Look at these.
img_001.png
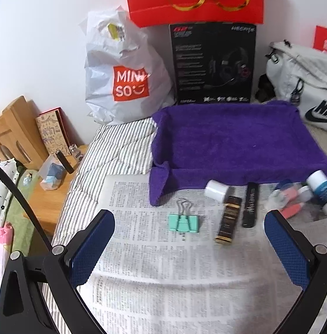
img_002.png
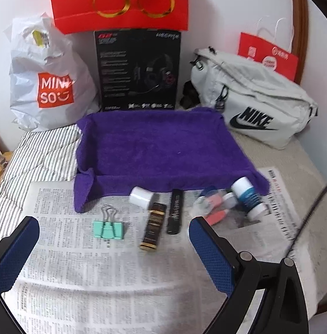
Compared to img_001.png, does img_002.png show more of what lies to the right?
Yes

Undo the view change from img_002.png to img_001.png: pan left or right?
Right

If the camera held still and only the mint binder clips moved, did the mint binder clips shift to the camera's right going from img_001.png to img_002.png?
No

